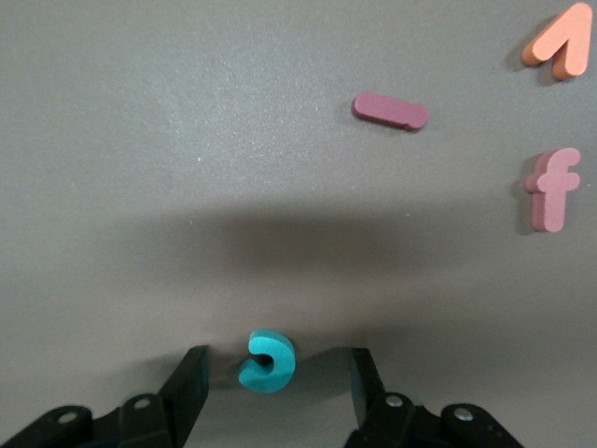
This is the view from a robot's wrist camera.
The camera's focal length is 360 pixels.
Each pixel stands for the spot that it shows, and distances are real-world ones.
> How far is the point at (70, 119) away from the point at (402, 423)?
Approximately 0.155 metres.
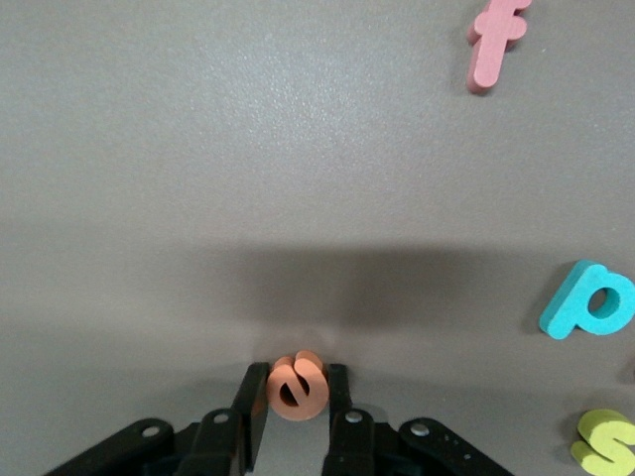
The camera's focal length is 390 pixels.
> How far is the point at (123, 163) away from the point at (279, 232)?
Approximately 0.066 metres.
